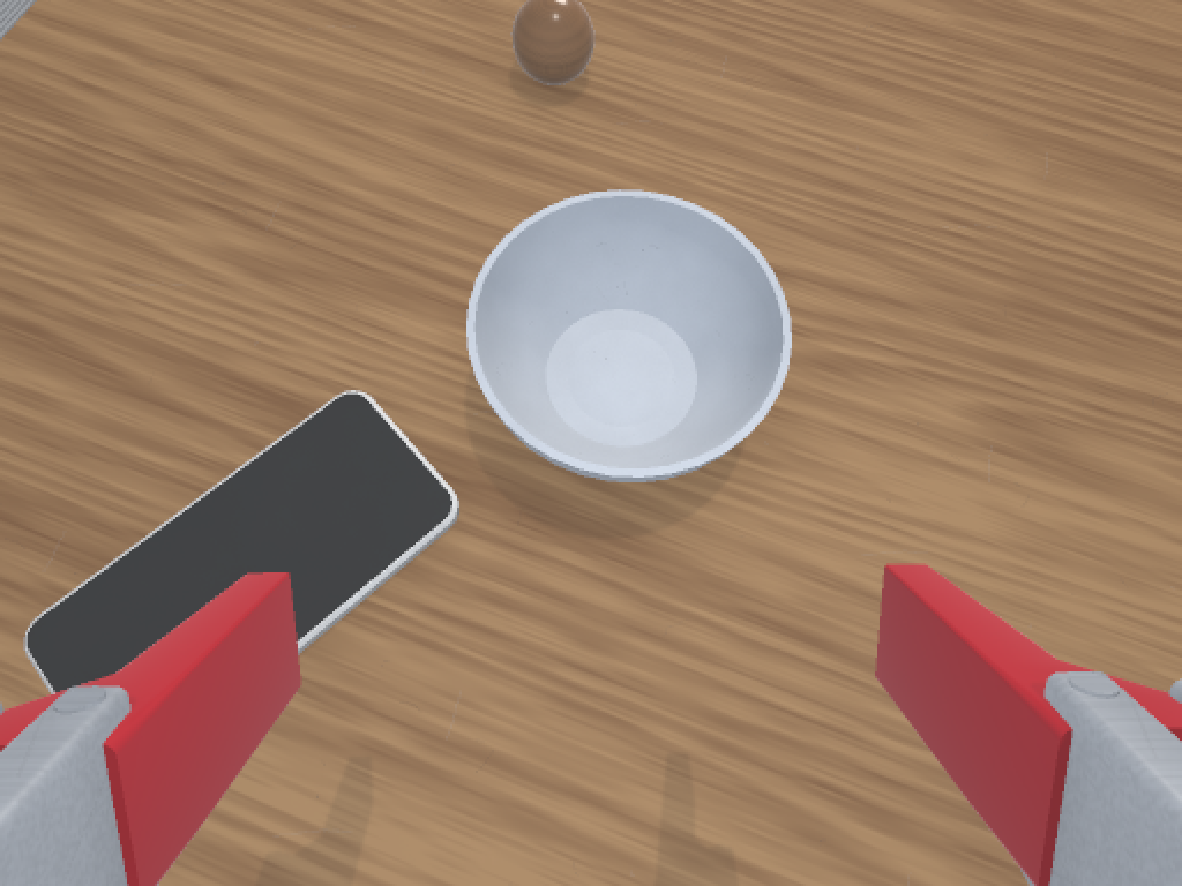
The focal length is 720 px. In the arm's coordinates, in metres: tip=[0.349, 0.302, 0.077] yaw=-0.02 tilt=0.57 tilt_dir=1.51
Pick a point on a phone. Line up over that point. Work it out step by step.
Phone: at (262, 515)
Spot straight below the gripper: (578, 671)
Offset right in the picture ≈ -0.120 m
Offset up in the picture ≈ 0.058 m
Picture right, in the arm's axes = (cos(yaw), sin(yaw)) = (cos(-0.02), sin(-0.02)) = (1.000, -0.020)
Picture up, in the arm's axes = (-sin(yaw), cos(yaw)) = (0.020, 1.000)
Move = offset right · picture right + offset up · picture up = -0.120 · (1.000, -0.020) + 0.058 · (0.020, 1.000) = (-0.119, 0.060) m
Target = tip + move = (0.349, 0.302) + (-0.119, 0.060) = (0.230, 0.362) m
Distance to move = √((-0.119)² + 0.060²) = 0.133 m
Lined up before the move (within 0.02 m)? 0.133 ≥ 0.02, so no
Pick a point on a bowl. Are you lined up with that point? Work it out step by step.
Bowl: at (629, 335)
Spot straight below the gripper: (578, 671)
Offset right in the picture ≈ 0.023 m
Offset up in the picture ≈ 0.138 m
Picture right, in the arm's axes = (cos(yaw), sin(yaw)) = (cos(-0.02), sin(-0.02)) = (1.000, -0.020)
Picture up, in the arm's axes = (-sin(yaw), cos(yaw)) = (0.020, 1.000)
Move = offset right · picture right + offset up · picture up = 0.023 · (1.000, -0.020) + 0.138 · (0.020, 1.000) = (0.026, 0.138) m
Target = tip + move = (0.349, 0.302) + (0.026, 0.138) = (0.375, 0.440) m
Distance to move = √(0.026² + 0.138²) = 0.140 m
Lined up (within 0.02 m)? 0.140 ≥ 0.02, so no
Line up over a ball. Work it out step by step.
Ball: at (552, 40)
Spot straight below the gripper: (578, 671)
Offset right in the picture ≈ -0.011 m
Offset up in the picture ≈ 0.276 m
Picture right, in the arm's axes = (cos(yaw), sin(yaw)) = (cos(-0.02), sin(-0.02)) = (1.000, -0.020)
Picture up, in the arm's axes = (-sin(yaw), cos(yaw)) = (0.020, 1.000)
Move = offset right · picture right + offset up · picture up = -0.011 · (1.000, -0.020) + 0.276 · (0.020, 1.000) = (-0.005, 0.276) m
Target = tip + move = (0.349, 0.302) + (-0.005, 0.276) = (0.344, 0.578) m
Distance to move = √((-0.005)² + 0.276²) = 0.276 m
Lined up before the move (within 0.02 m)? 0.276 ≥ 0.02, so no
